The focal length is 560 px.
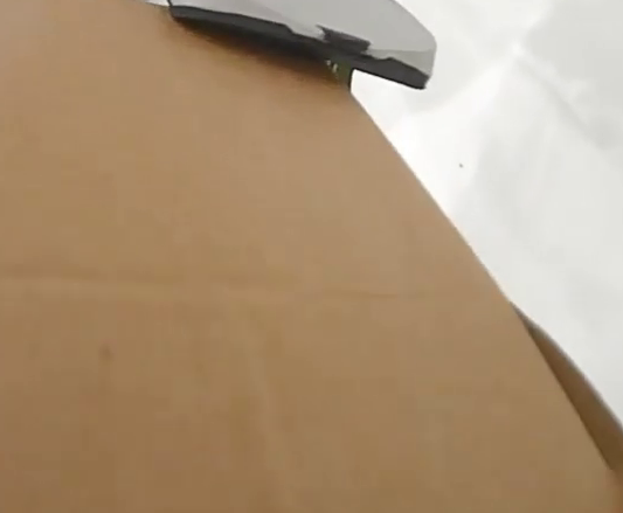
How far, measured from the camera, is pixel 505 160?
0.37 metres

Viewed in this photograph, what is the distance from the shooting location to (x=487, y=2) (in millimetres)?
362

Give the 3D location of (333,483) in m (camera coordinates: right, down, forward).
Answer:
(0.002, 0.024, 0.069)

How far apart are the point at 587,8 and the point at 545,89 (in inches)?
1.96

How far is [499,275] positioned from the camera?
1.275ft

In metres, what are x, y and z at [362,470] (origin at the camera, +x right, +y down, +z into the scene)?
(0.005, 0.023, 0.071)

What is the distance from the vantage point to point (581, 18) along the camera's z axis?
0.29 metres

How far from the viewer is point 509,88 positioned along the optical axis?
1.171 ft

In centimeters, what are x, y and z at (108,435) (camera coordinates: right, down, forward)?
(-2.1, 1.8, 5.9)

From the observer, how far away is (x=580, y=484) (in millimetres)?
83

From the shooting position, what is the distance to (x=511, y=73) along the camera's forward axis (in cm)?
35.3

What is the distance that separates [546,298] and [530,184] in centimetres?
6.3

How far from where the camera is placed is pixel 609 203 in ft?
0.98

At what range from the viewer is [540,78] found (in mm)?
330
